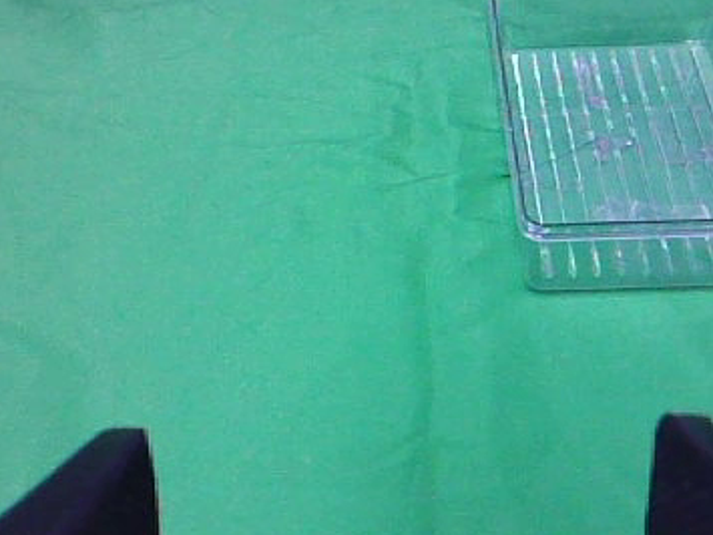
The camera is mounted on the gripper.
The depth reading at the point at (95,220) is 19.2 inches.
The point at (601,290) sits 17.4 inches from the camera.
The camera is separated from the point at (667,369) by 16.4 inches.
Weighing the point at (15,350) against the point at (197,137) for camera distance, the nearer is the point at (15,350).
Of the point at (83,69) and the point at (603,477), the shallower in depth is the point at (603,477).
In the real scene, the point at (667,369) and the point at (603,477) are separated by 2.4 inches, point to point.
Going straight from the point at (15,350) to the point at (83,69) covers 7.4 inches.
